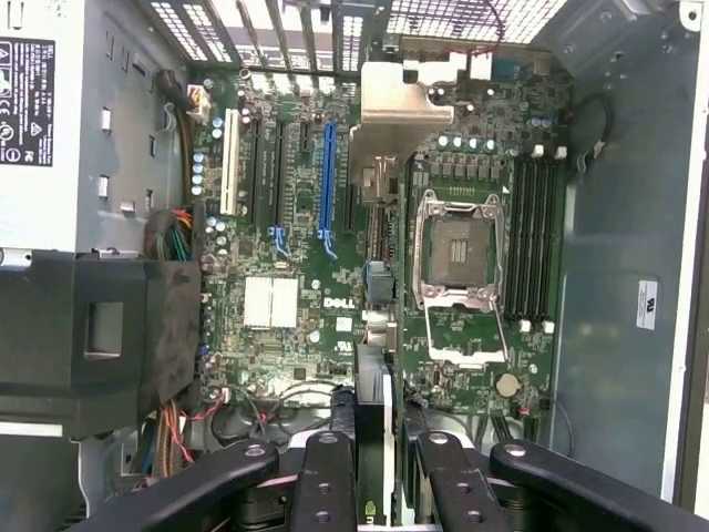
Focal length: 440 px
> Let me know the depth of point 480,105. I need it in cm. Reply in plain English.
Approximately 37.3 cm.
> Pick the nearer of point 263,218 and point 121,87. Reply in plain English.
Closer: point 121,87
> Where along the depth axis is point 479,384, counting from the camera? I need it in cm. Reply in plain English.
38.2 cm from the camera.
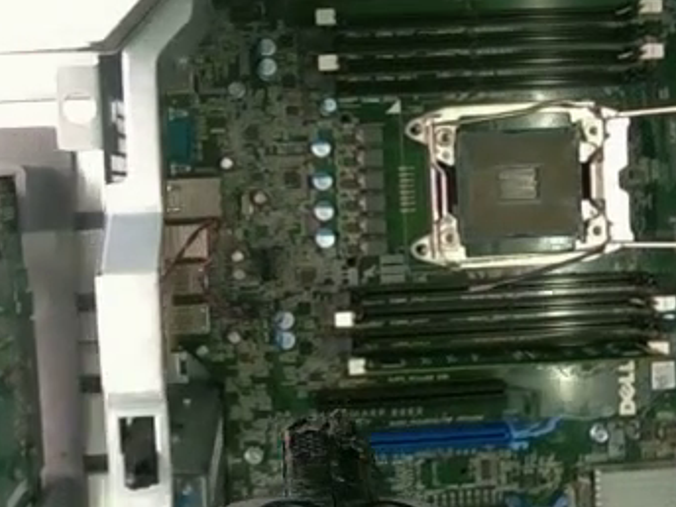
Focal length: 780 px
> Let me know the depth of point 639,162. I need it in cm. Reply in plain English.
Approximately 37.1 cm.
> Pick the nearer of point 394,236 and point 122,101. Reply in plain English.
Closer: point 122,101
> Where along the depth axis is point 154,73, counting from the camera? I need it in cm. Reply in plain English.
21.7 cm from the camera.
